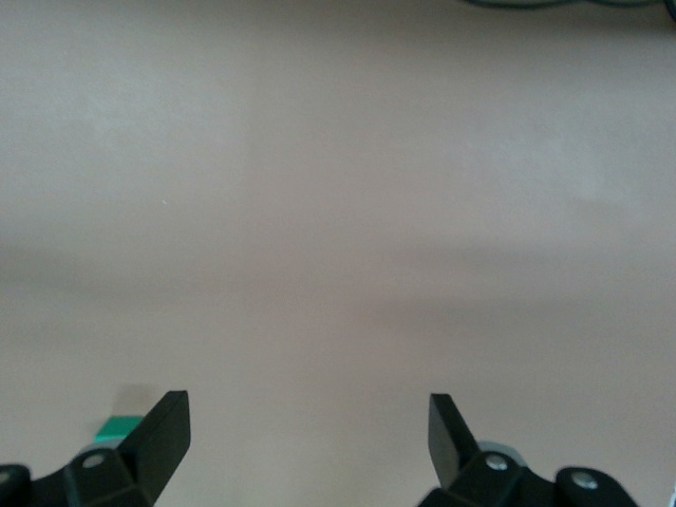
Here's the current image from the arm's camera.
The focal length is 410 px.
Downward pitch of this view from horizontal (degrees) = 78
